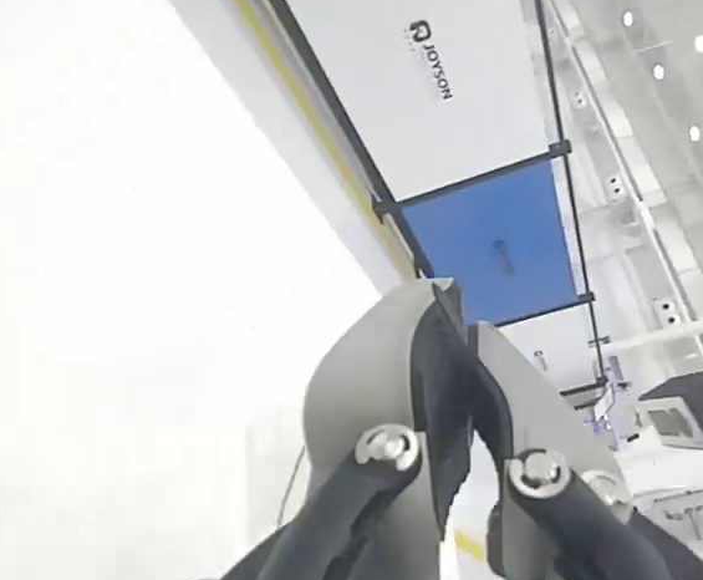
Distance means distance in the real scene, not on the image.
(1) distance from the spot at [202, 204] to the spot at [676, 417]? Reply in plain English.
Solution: Best guess: 12.1 inches.
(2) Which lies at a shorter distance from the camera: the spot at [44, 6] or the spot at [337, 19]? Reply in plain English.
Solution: The spot at [44, 6] is nearer the lens.
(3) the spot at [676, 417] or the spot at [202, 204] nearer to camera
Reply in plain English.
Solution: The spot at [676, 417] is closer.
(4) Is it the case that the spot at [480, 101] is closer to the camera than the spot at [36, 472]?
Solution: no
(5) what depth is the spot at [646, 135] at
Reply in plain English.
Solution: Estimated at 183.0 inches.
